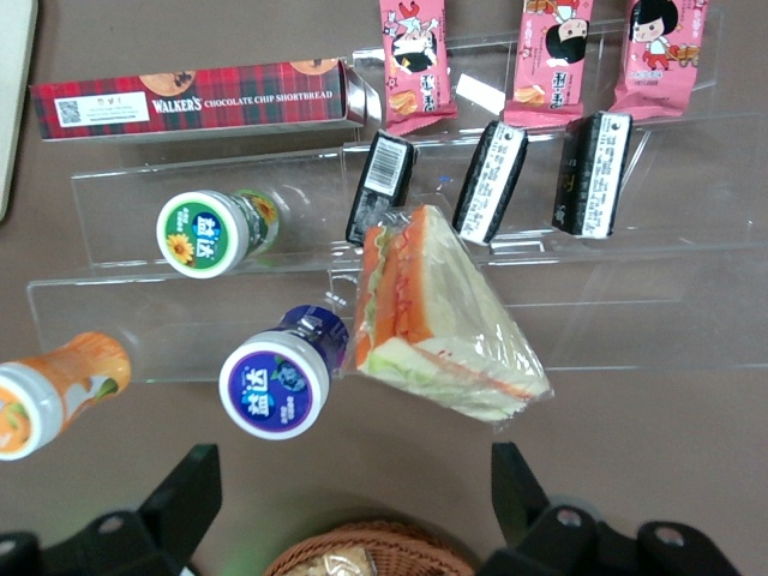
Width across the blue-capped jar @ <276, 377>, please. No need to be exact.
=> 51 millimetres
